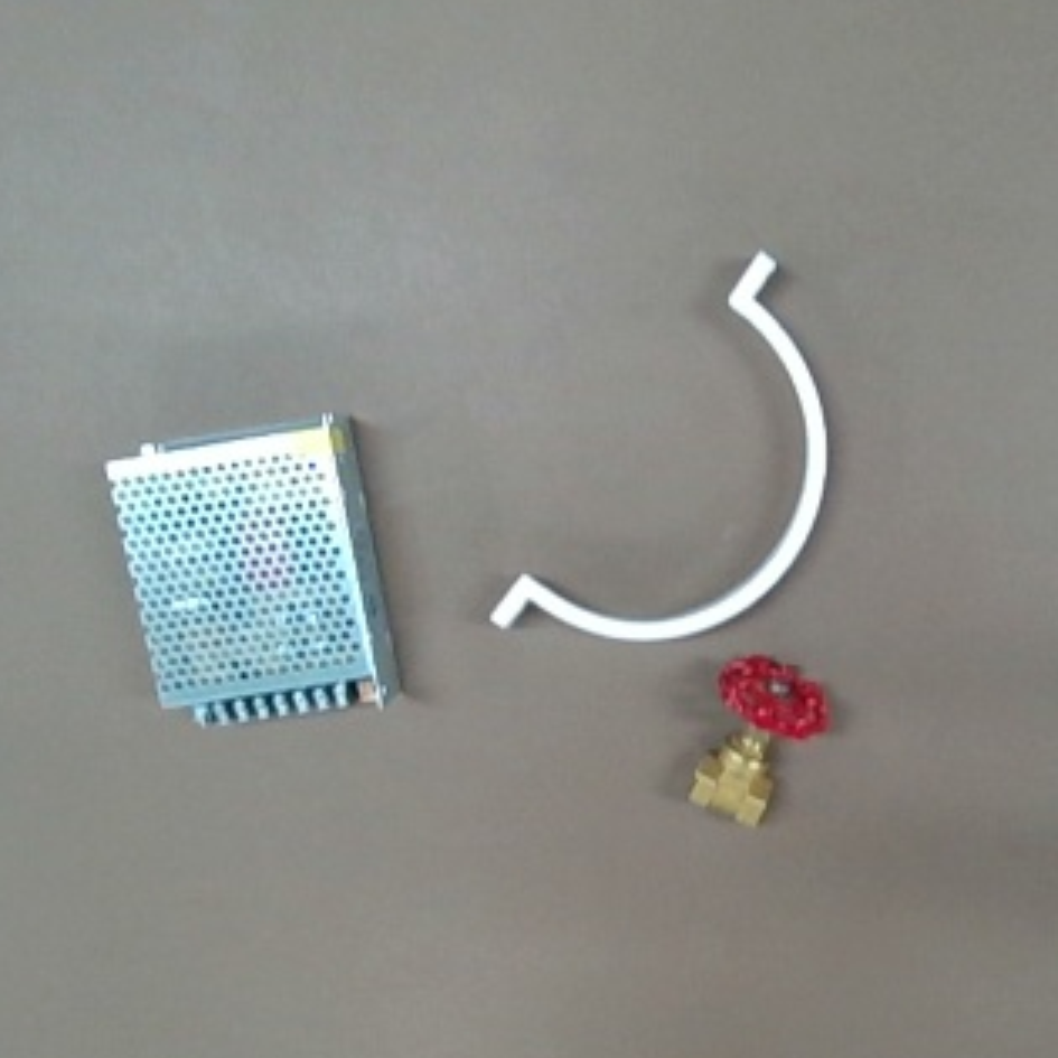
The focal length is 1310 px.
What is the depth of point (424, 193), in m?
0.567
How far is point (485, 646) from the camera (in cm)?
60.3
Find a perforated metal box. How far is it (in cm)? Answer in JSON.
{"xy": [240, 525], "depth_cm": 56.1}
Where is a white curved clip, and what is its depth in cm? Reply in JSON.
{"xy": [532, 592], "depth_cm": 57.5}
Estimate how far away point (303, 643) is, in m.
0.571
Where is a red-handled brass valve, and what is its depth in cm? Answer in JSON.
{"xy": [777, 703], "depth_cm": 56.8}
